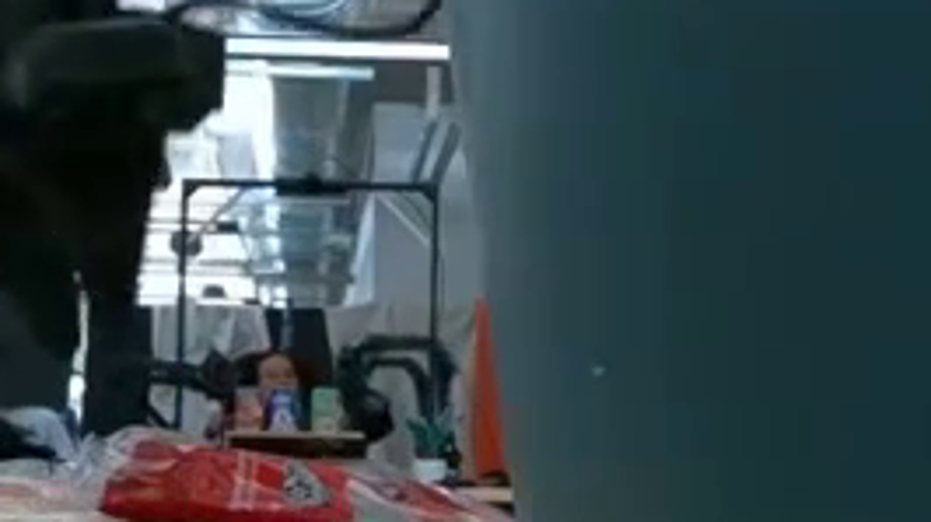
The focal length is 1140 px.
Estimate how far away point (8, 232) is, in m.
0.465
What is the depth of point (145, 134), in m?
0.412
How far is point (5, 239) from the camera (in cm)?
46.3
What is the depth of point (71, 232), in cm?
40.6
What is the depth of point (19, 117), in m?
0.420
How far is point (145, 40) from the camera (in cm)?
36.9
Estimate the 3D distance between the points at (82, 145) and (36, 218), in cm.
7.7
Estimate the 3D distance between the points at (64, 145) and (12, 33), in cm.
5.7
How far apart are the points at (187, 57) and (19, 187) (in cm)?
13.2
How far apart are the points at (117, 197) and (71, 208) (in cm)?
2.0
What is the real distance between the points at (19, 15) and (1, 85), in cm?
2.8
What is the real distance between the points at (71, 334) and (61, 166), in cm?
9.1
